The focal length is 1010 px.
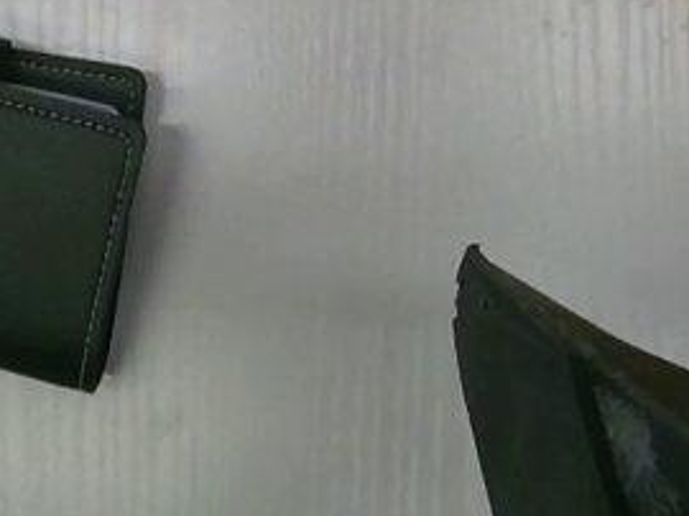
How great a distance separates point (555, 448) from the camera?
113mm

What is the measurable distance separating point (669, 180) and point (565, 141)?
0.025 meters

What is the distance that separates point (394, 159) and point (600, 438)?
0.497 feet

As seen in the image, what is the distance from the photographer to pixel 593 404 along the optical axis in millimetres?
101

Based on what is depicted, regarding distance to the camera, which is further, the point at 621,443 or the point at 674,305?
the point at 674,305

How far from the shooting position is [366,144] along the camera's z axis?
0.246 m

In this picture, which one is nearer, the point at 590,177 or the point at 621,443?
the point at 621,443

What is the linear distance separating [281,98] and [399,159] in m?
0.032

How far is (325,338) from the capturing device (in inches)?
9.92

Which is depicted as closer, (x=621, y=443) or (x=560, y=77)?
(x=621, y=443)

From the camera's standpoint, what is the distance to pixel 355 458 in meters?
0.255

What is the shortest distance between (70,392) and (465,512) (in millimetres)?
103

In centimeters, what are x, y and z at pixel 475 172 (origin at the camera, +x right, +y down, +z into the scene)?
(3.1, -2.1, 24.5)

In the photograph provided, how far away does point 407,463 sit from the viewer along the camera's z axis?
254 mm

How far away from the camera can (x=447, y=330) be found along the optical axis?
250 millimetres

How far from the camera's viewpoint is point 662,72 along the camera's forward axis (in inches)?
9.44

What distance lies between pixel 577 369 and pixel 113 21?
177mm

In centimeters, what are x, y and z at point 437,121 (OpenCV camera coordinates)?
(2.2, -3.3, 24.4)

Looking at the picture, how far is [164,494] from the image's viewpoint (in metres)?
0.259

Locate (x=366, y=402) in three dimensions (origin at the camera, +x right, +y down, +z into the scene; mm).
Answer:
(5, 35, 253)

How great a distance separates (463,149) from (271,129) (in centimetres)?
4.6
